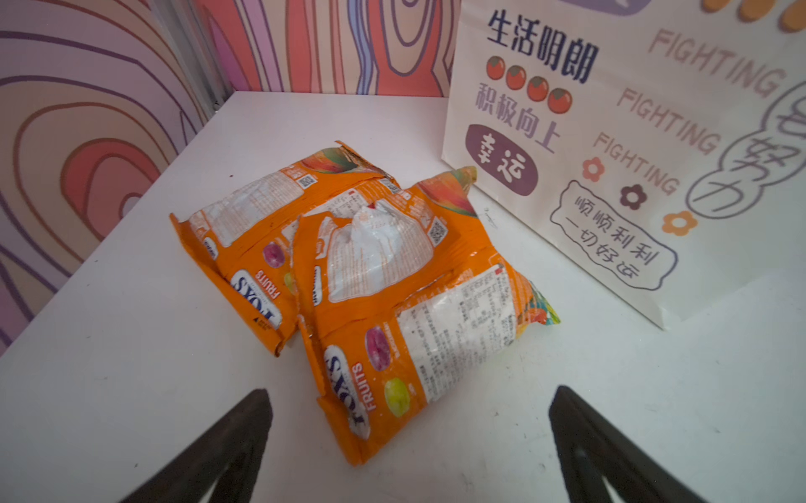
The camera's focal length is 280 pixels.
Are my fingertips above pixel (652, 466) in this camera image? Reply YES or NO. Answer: YES.
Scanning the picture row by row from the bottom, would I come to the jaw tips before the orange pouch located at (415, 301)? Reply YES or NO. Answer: YES.
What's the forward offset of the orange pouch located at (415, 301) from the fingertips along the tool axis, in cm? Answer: That'd be 4.7 cm.
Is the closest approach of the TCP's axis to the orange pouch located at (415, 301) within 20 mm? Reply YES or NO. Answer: YES.
